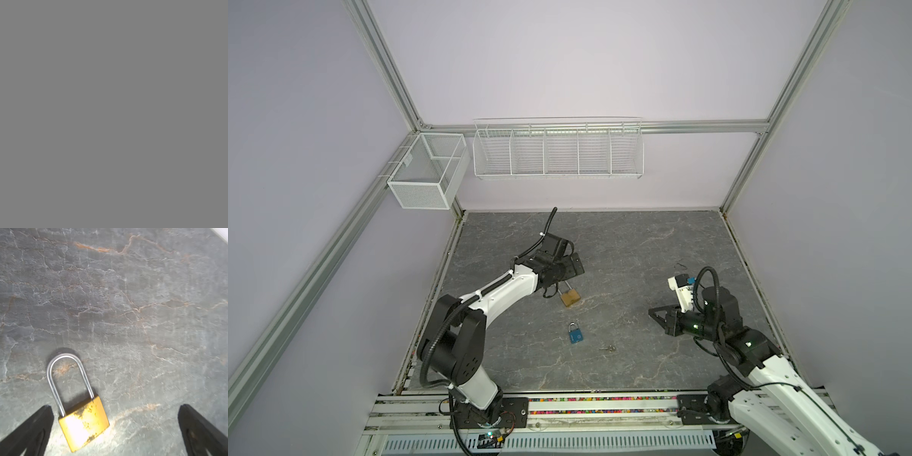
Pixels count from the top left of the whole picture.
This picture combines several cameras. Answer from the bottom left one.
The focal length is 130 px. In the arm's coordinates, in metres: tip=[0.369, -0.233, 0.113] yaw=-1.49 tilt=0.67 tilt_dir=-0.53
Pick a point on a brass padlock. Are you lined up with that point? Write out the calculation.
Brass padlock: pixel (84, 422)
Spot straight below the gripper: (82, 383)
Offset right in the image ≈ 0.000 m
Offset up in the image ≈ -0.045 m
Image right, in the arm's axes = (cos(yaw), sin(yaw)) = (cos(-1.49), sin(-1.49)) = (0.081, -0.997)
Image up, in the arm's axes = (-sin(yaw), cos(yaw)) = (0.997, 0.081)
Move = offset right · image right + offset up · image up = 0.000 · (0.081, -0.997) + (-0.045) · (0.997, 0.081) = (-0.045, -0.004) m
Target = tip + move = (0.369, -0.233) + (-0.045, -0.004) = (0.324, -0.237) m
Distance to move = √((-0.045)² + (-0.004)²) = 0.045 m
Lined up (within 0.02 m)? 0.045 ≥ 0.02, so no
